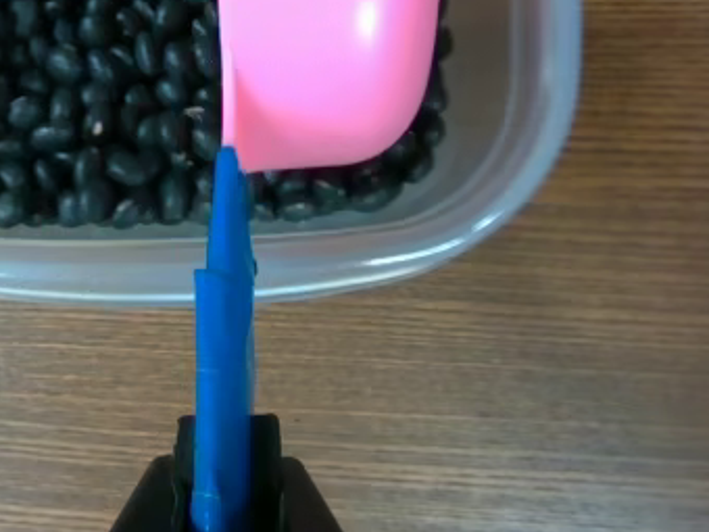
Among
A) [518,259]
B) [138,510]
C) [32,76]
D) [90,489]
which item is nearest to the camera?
[138,510]

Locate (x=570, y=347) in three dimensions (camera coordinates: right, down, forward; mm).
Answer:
(63, 24, 220)

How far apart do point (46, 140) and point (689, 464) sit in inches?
8.28

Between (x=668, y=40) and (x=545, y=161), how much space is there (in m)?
0.110

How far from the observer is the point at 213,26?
16.6 centimetres

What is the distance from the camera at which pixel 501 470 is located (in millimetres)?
218

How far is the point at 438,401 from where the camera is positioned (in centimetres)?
21.3

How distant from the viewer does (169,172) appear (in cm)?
16.0

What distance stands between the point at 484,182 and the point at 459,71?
43 mm

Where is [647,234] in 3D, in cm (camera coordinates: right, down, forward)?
(8.6, -1.0, 22.3)

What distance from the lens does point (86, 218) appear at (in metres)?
0.150

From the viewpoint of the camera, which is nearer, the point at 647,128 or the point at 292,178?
the point at 292,178

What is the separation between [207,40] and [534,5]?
0.077 metres

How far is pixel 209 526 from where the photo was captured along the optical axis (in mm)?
73

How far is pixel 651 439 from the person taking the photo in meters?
0.226

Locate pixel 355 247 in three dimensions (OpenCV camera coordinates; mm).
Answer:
(0, -4, 136)

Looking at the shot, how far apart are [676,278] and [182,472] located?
186 mm

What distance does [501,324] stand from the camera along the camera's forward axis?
0.215m

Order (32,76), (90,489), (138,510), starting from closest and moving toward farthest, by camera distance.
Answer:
(138,510)
(32,76)
(90,489)

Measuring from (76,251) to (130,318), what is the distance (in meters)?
0.071

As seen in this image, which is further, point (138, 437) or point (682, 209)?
point (682, 209)

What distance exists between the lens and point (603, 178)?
0.219 metres

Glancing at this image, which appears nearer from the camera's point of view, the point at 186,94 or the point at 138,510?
the point at 138,510
